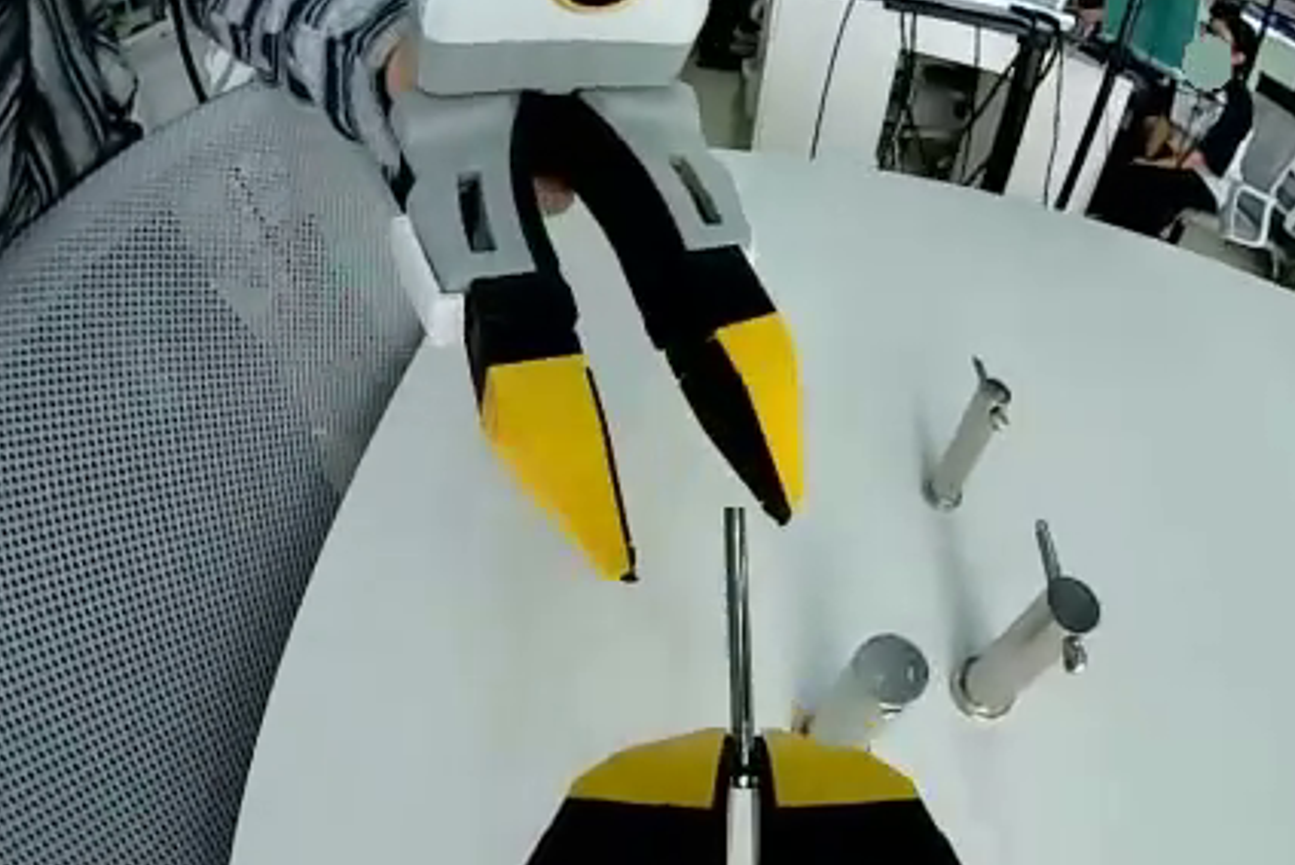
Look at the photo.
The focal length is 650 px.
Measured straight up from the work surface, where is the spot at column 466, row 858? Relative to the work surface, the height of the spot at column 466, row 858 is 0.0 cm.
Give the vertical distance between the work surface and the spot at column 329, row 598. The spot at column 329, row 598 is 0.0 cm above the work surface.
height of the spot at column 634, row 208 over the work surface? Measured up from the work surface, the spot at column 634, row 208 is at 12.1 cm.
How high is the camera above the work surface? The camera is 20.1 cm above the work surface.
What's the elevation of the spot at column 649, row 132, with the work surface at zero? The spot at column 649, row 132 is 13.8 cm above the work surface.
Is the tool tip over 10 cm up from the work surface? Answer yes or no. No
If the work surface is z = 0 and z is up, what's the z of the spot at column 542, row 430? The spot at column 542, row 430 is 10.9 cm above the work surface.
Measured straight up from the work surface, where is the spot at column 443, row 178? Relative to the work surface, the height of the spot at column 443, row 178 is 13.9 cm.
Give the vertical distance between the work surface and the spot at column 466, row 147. The spot at column 466, row 147 is 14.3 cm above the work surface.
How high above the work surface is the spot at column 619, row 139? Relative to the work surface, the height of the spot at column 619, row 139 is 13.6 cm.
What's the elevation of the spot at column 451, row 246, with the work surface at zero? Relative to the work surface, the height of the spot at column 451, row 246 is 13.0 cm.
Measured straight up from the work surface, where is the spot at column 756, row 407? The spot at column 756, row 407 is 10.1 cm above the work surface.
